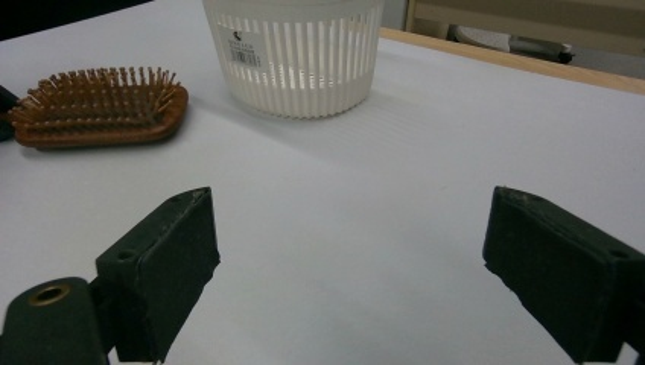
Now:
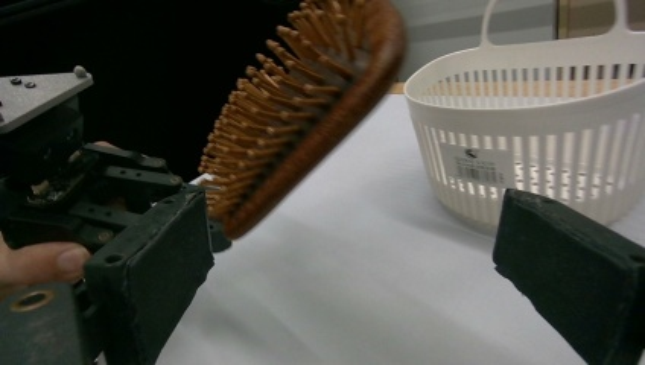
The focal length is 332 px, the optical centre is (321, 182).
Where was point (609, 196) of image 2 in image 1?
[333, 89]
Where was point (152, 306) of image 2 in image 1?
on the gripper
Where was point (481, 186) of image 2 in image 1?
[248, 70]
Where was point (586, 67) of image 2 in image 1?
out of view
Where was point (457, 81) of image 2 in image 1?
out of view
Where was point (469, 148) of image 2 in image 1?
[235, 30]
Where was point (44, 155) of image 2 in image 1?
out of view
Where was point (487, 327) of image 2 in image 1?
[225, 173]
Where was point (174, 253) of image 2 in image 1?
on the gripper
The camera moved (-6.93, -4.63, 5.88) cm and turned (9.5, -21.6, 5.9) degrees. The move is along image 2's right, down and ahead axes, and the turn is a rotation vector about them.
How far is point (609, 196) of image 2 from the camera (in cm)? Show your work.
In image 1: (333, 89)
Lens distortion: small
Without the rotation = (333, 89) rotated by (-9.5, 21.6, -5.9) degrees = (456, 134)
Disparity in x = 456 − 609 = -153 px
Pixels from centre = 456 − 321 = 135 px
Depth = (focal length × move right − pixels from centre × move ahead) ÷ disparity = (332 × (-6.93) − 135 × 5.88) ÷ (-153) = (-2300.76 − 793.8) ÷ (-153) = -3094.56 ÷ (-153) = 20.2 cm
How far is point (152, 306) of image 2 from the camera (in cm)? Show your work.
In image 1: it moves with the camera, so can't triangulate
Estimated depth ≈ 6.8 cm
